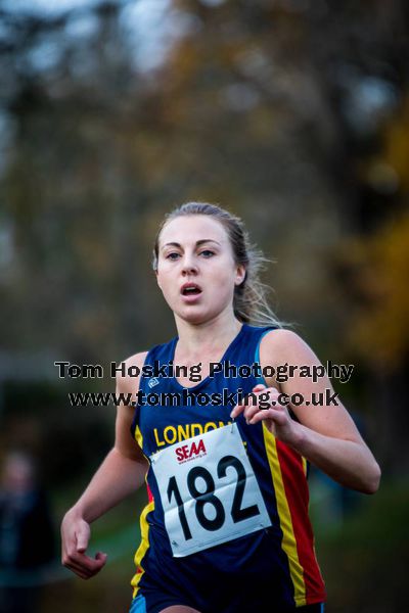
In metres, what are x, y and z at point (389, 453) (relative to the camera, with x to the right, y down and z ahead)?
(3.75, 2.98, 34.84)

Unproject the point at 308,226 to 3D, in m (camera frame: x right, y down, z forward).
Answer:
(2.48, -1.92, 41.06)

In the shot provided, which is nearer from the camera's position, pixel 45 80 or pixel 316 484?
pixel 45 80

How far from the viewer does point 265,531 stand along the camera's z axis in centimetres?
638

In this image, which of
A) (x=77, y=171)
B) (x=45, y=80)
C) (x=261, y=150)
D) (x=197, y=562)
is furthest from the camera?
(x=261, y=150)

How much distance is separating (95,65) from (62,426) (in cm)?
1773

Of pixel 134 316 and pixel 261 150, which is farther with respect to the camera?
pixel 134 316

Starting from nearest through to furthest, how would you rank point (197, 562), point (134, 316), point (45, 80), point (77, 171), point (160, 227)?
point (197, 562) → point (160, 227) → point (45, 80) → point (77, 171) → point (134, 316)

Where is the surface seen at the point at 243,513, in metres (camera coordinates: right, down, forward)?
(0.15, 0.77, 6.35)

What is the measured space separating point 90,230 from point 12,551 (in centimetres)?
1946

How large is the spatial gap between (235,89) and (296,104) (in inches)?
65.2

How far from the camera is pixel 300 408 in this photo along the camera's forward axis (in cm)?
632

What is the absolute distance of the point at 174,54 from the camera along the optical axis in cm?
3369

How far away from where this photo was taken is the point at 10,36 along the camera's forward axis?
14.8 m

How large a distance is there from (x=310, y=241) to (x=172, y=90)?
1213cm

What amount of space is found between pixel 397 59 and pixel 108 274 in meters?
20.3

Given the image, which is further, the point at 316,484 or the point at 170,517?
the point at 316,484

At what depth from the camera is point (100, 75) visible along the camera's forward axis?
79.5 feet

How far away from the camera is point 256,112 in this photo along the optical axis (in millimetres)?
35469

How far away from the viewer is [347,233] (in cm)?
3337

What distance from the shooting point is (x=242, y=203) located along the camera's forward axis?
1443 inches

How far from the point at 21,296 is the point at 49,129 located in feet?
103

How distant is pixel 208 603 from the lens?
638 centimetres
